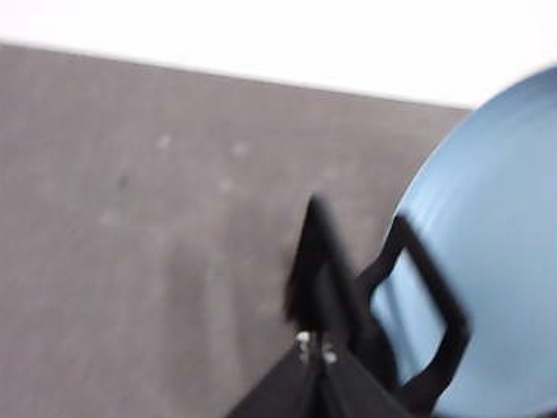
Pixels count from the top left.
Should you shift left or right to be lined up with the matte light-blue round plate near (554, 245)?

Right

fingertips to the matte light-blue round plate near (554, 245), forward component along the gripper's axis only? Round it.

23 cm

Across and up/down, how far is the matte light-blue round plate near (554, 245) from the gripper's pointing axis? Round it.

13 cm to the right, 8 cm down

